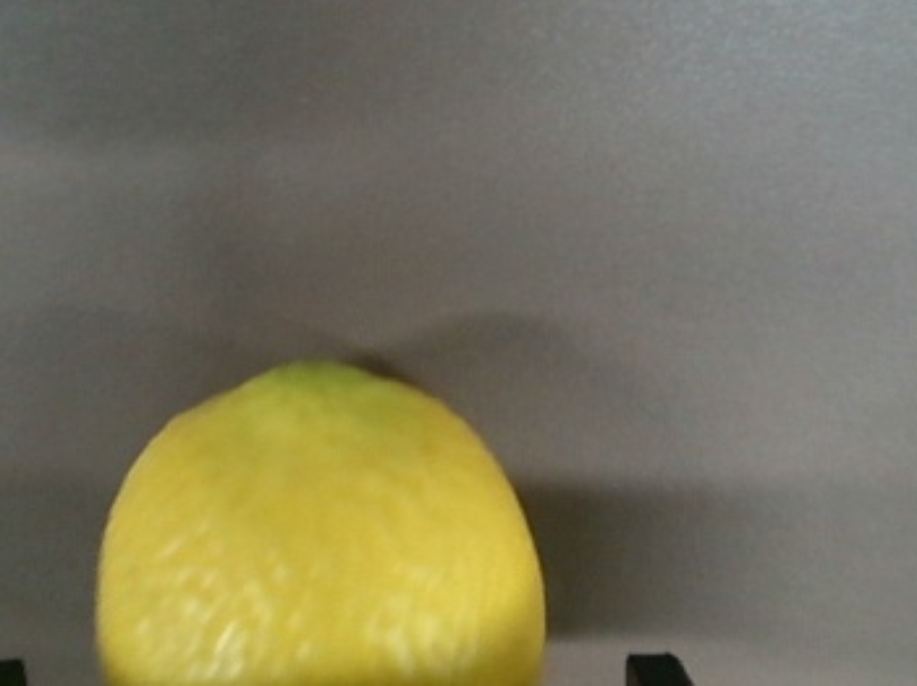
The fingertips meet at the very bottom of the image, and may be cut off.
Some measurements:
how much distance between gripper fingers and the lemon at <323, 574>
Answer:
4.5 centimetres
